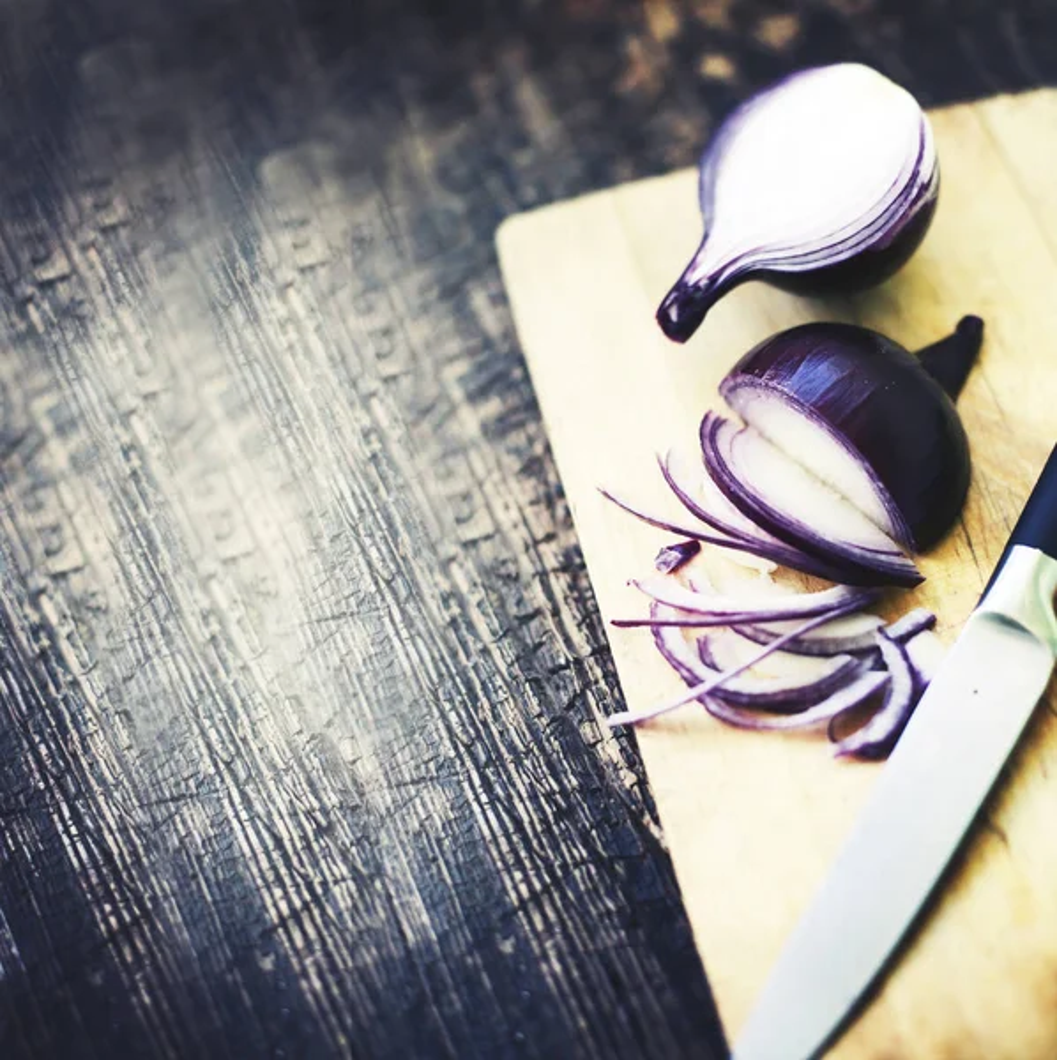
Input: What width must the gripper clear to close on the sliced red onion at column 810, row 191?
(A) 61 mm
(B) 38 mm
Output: A
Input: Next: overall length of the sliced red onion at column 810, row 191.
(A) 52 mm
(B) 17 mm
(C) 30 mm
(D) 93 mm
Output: D
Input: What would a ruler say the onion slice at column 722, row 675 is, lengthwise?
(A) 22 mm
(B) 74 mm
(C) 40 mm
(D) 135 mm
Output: B
